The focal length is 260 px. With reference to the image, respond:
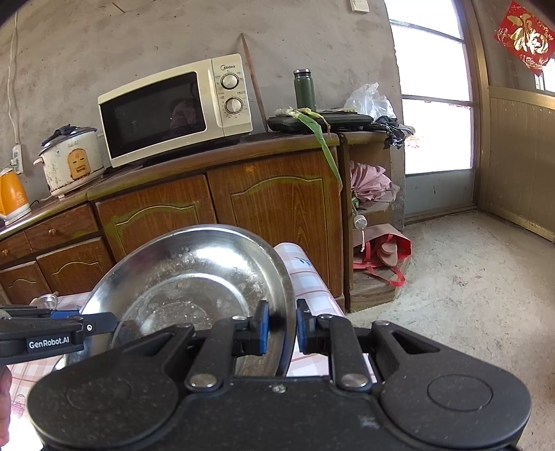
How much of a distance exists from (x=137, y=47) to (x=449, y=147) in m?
2.021

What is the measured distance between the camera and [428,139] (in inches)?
56.30

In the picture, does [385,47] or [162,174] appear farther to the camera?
[385,47]

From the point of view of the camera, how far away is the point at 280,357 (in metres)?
0.119

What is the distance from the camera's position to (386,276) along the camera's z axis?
1002mm

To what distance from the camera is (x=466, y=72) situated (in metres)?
1.211

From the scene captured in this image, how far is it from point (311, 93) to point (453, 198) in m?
1.469

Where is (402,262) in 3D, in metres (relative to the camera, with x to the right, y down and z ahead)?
(0.560, 0.083, 1.064)

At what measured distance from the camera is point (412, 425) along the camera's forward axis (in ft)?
0.124

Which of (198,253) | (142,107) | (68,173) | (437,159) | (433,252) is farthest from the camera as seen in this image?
(437,159)

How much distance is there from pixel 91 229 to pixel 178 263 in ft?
2.290

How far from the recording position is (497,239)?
4.083ft

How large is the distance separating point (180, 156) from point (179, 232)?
0.612 meters

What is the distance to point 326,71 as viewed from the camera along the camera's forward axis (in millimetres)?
1002

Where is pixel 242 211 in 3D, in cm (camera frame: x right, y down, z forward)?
(-9.9, -9.1, 73.2)

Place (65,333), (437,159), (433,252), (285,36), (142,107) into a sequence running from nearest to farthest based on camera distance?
(65,333) → (142,107) → (285,36) → (433,252) → (437,159)

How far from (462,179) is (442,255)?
2.705ft

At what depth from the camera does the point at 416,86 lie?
123.8 cm

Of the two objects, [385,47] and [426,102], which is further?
[426,102]

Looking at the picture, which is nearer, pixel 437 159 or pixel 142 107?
pixel 142 107

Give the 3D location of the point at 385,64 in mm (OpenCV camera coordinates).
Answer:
(551, -920, 1006)

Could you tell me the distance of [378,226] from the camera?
1.148 m

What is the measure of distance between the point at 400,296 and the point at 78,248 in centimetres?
128.2
